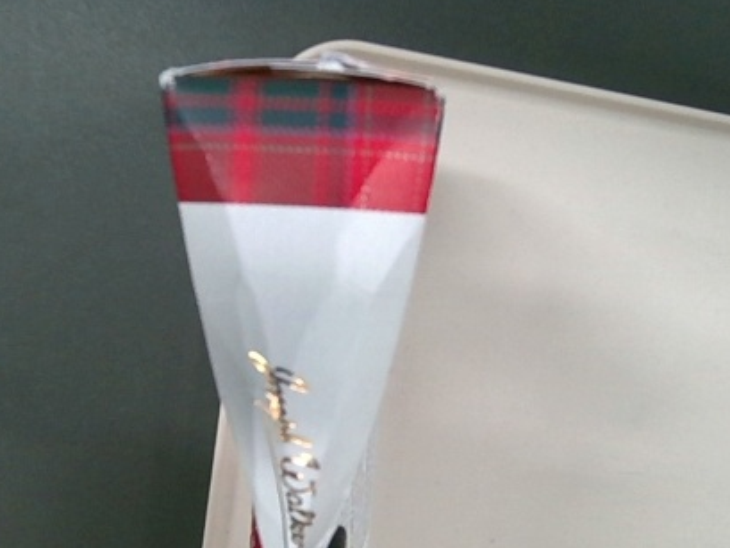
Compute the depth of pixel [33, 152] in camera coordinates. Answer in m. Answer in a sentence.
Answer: In camera coordinates, pixel [33, 152] has a depth of 0.278 m.
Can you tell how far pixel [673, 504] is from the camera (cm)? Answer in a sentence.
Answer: Pixel [673, 504] sits 32.7 cm from the camera.
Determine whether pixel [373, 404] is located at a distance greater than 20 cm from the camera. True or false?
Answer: false
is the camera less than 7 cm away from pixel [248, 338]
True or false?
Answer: false
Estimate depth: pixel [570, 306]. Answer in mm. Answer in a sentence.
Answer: From the viewpoint of this photo, pixel [570, 306] is 307 mm away.
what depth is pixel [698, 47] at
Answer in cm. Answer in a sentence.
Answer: In camera coordinates, pixel [698, 47] has a depth of 29.5 cm.
